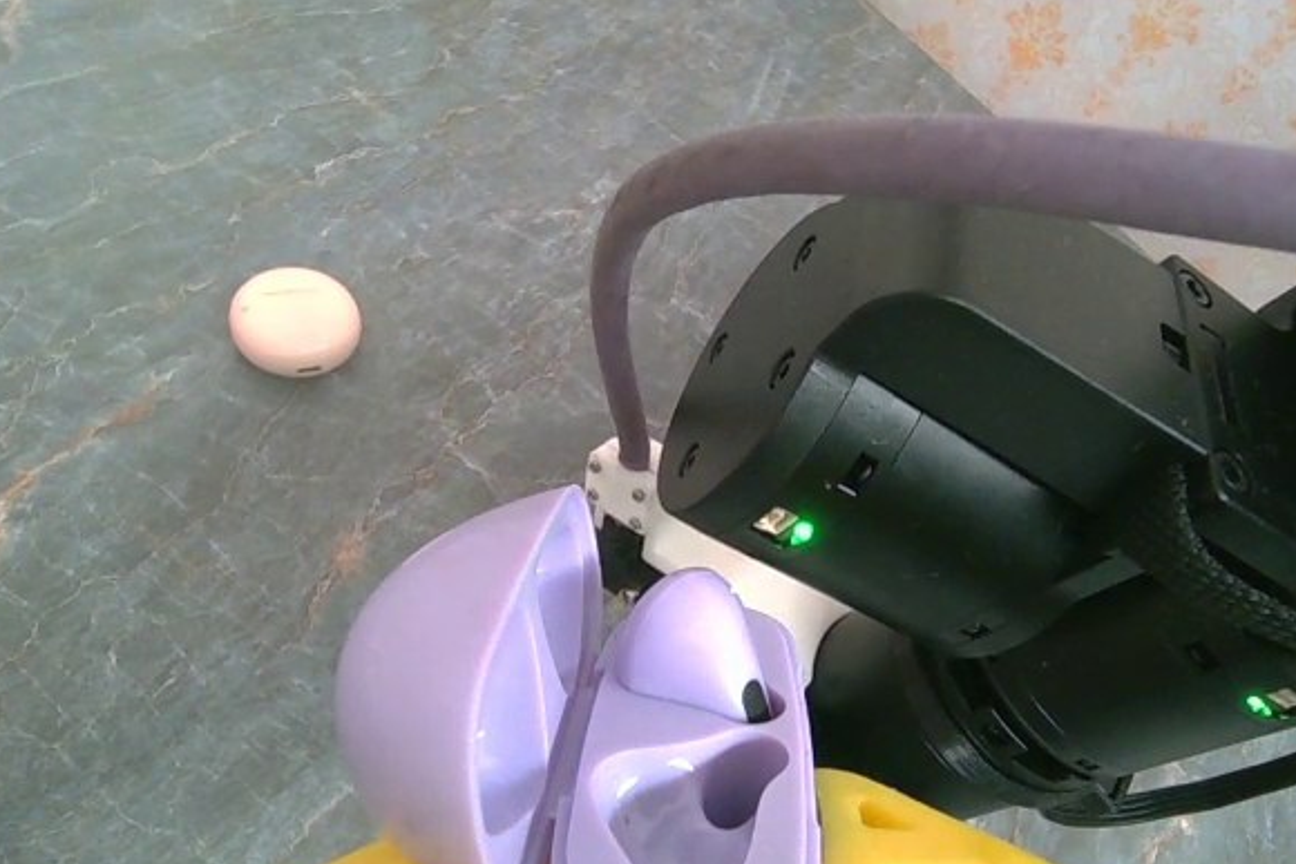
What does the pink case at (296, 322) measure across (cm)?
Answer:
That'd be about 4.9 cm.
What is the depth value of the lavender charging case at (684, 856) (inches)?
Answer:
About 2.8 in.
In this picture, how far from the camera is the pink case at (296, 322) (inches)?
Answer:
It's 13.7 in away.
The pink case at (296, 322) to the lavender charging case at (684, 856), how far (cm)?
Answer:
~33.3 cm
